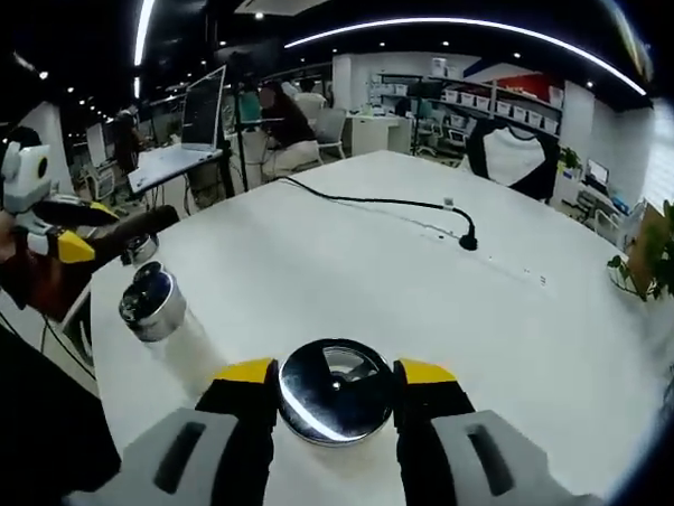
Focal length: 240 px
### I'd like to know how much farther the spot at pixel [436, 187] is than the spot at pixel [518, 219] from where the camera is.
5.6 in

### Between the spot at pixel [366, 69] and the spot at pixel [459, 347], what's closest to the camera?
The spot at pixel [459, 347]

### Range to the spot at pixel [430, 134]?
151.9 in

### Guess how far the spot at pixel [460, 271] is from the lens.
13.2 in

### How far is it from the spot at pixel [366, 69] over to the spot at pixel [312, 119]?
145.6 in

